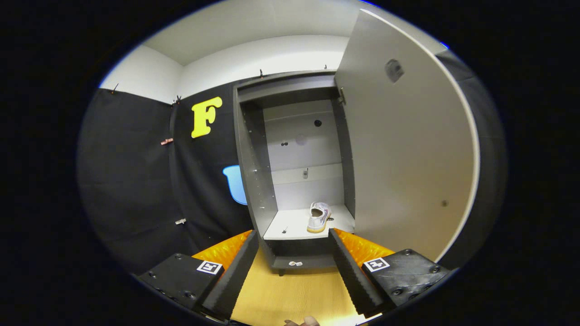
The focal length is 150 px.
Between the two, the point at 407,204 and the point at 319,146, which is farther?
the point at 319,146

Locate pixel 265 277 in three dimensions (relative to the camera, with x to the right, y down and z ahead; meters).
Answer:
(-0.137, 0.606, 0.520)

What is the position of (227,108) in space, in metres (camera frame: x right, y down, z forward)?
(-0.404, -0.420, 0.772)

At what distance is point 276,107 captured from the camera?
2.307 ft

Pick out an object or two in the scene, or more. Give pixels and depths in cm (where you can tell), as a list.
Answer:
- cabinet (253,171): 52.1 cm
- shoe (319,217)
- door (408,150)

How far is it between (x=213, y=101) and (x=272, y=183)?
71.4cm

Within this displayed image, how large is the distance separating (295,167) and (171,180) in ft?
2.795

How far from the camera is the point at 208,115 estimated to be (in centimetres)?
77.4

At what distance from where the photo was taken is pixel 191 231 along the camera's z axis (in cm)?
78.9

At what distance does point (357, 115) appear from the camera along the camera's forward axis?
34.8cm

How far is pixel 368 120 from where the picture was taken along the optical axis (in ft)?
0.997

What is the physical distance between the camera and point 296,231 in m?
0.509

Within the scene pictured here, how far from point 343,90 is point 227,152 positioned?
2.299 feet

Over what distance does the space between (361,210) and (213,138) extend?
870mm

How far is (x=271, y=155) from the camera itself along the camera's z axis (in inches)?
28.90

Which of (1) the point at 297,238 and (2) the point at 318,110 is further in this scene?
(2) the point at 318,110

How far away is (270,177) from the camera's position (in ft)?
2.342

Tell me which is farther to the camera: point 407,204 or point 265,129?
point 265,129
